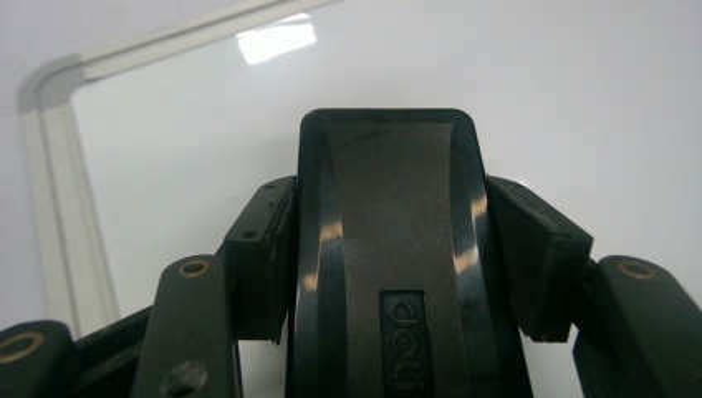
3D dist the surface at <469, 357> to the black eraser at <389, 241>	28 millimetres
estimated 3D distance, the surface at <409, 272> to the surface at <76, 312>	94 millimetres
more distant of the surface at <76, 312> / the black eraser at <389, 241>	the surface at <76, 312>
